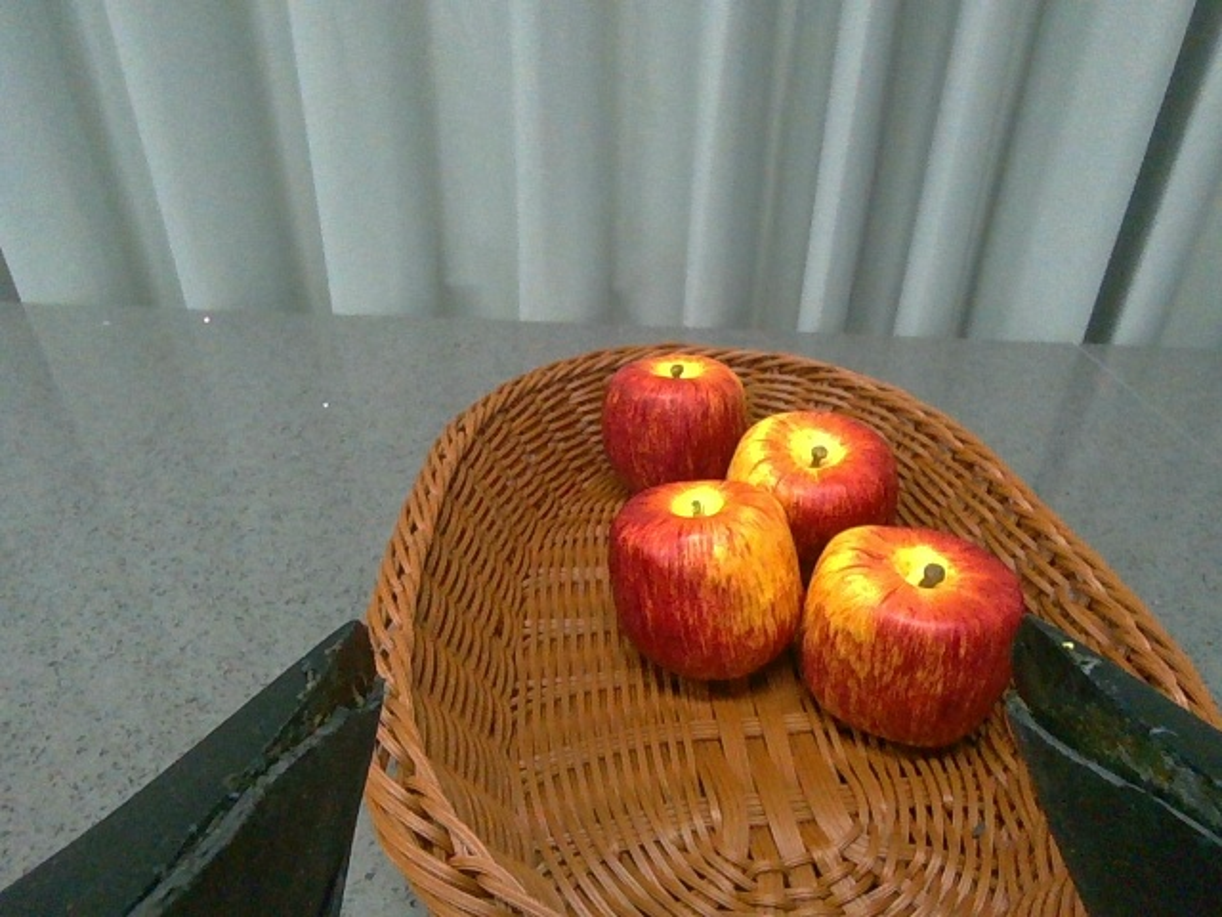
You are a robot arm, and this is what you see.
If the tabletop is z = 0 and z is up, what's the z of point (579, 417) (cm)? ~4.3cm.
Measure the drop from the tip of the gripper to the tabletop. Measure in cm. ~15.1cm.
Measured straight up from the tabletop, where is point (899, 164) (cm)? ~13.1cm.
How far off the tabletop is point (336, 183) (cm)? ~11.1cm.
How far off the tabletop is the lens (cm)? ~22.0cm.
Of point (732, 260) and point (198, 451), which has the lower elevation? Point (198, 451).
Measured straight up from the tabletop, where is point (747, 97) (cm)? ~17.8cm.
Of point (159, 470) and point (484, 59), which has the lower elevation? Point (159, 470).
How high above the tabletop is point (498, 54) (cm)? ~20.4cm.
